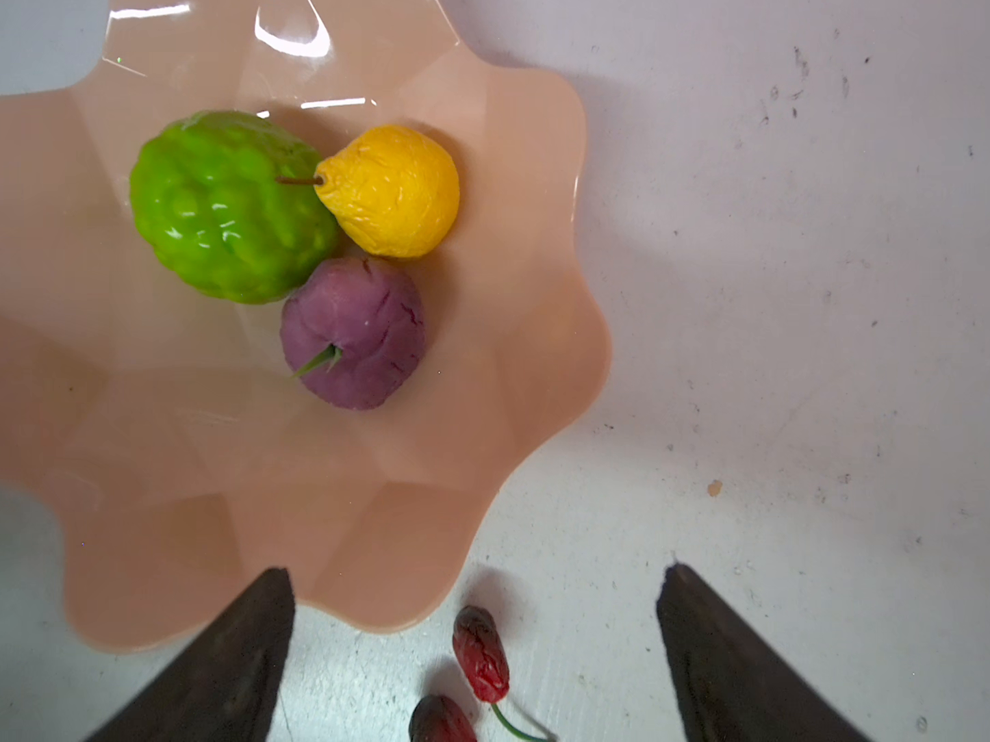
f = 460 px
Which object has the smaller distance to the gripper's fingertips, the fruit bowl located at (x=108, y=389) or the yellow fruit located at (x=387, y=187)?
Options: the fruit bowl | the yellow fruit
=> the yellow fruit
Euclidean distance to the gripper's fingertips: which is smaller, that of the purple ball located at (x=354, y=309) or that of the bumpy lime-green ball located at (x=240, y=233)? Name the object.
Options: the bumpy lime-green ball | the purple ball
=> the purple ball
